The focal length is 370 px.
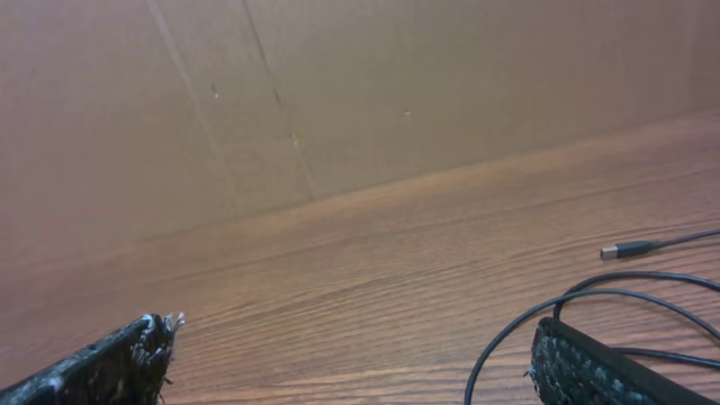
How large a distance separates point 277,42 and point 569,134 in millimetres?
482

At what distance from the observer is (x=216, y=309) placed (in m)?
0.446

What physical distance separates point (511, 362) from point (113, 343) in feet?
0.907

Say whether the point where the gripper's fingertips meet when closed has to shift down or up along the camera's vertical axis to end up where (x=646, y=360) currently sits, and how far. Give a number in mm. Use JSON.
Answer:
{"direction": "down", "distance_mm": 75}

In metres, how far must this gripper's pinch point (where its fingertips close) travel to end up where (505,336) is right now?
0.248

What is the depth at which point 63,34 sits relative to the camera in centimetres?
56.9

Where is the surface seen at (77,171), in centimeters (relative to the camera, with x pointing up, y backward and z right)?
(5.4, -67.3, -52.1)

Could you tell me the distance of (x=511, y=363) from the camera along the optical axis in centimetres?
27.4

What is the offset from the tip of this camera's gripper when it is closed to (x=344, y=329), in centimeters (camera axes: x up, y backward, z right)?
(-9.0, -26.1, -1.1)

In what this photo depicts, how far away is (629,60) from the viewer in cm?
52.9

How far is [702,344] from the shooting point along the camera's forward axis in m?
0.247

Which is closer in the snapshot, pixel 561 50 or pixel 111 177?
pixel 561 50

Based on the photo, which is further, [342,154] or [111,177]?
[111,177]

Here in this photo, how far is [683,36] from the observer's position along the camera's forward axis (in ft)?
1.678

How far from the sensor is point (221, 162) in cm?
64.5

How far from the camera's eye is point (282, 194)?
662 mm

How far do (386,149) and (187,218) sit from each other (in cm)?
40.3

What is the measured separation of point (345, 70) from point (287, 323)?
38.1 centimetres

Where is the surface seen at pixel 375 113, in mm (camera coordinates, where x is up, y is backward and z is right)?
(141, -589, 30)

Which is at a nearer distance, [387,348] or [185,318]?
[387,348]

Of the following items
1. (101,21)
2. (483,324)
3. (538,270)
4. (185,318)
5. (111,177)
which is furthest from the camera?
(111,177)

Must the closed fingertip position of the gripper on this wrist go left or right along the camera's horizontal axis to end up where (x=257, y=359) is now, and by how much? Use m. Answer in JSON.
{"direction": "left", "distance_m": 0.096}

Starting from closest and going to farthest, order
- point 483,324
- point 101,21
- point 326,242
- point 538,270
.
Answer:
point 483,324 → point 538,270 → point 326,242 → point 101,21

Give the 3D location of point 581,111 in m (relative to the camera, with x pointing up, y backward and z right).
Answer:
(0.138, -0.564, 0.350)

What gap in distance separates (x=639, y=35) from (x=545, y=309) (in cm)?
45.8

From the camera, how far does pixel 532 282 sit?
0.339m

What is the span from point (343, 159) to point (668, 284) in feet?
1.488
